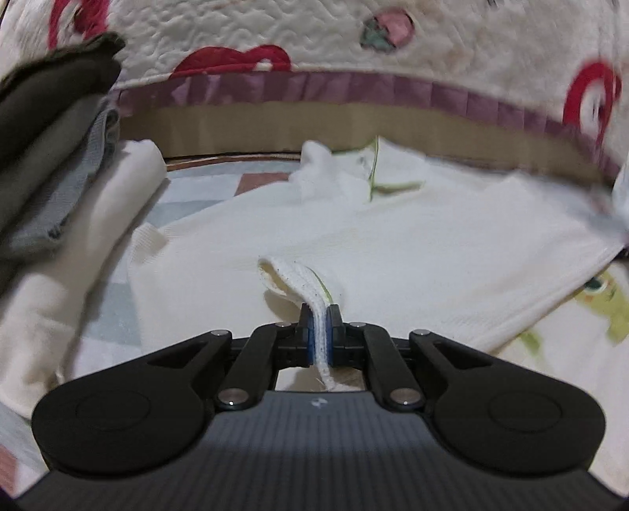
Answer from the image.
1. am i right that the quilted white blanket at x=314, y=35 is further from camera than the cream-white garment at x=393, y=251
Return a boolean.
true
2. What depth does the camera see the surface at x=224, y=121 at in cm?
roughly 40.3 centimeters
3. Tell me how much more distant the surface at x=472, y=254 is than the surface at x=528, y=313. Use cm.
roughly 6.3 centimeters
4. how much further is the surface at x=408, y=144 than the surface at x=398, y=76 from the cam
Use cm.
roughly 7.1 centimeters
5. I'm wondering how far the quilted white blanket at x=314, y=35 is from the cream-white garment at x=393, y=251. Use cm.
roughly 31.1 centimeters
